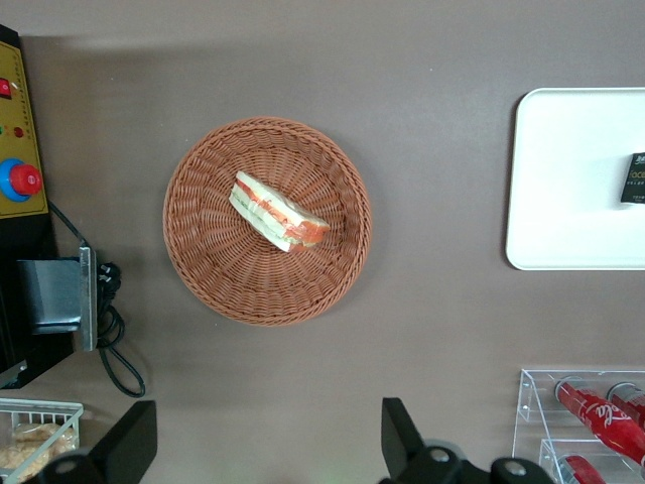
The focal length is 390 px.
- Does the basket at (202,253) measure wider than 40cm?
- no
- Is it left or right that the basket at (202,253) needs to move in order to be horizontally centred in the image?
- right
- Toward the basket at (202,253), how far does the sandwich at (279,212) need to go in each camera direction: left/right, up/down, forward/back? [cm]
- left: 12.7cm, down: 5.3cm, forward: 9.6cm
